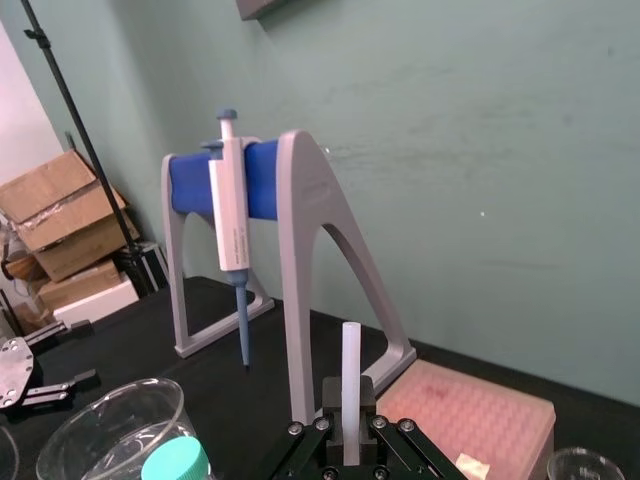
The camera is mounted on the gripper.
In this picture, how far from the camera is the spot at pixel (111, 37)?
~1304 mm
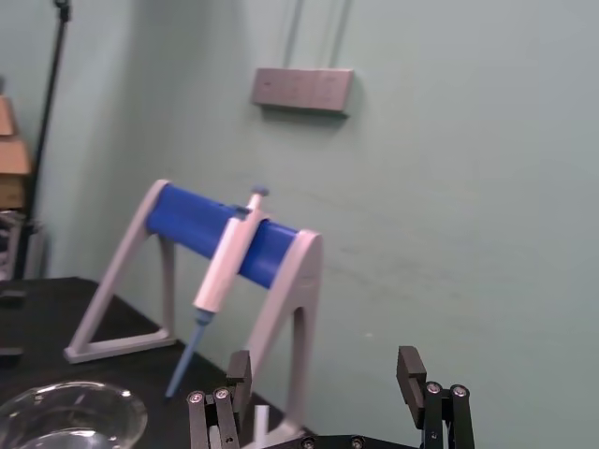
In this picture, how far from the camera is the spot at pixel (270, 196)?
~903 mm
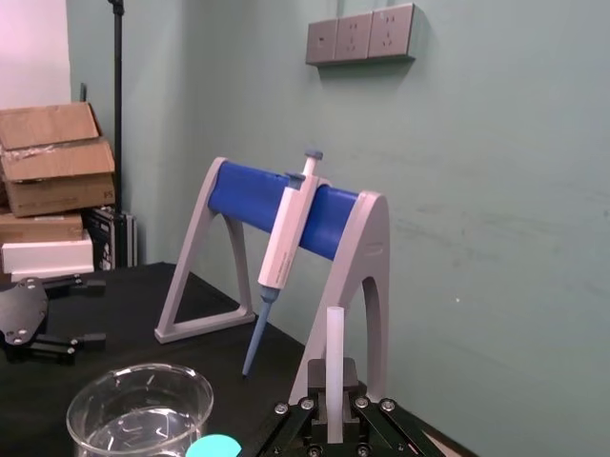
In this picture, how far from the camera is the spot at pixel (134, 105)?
~1620 mm
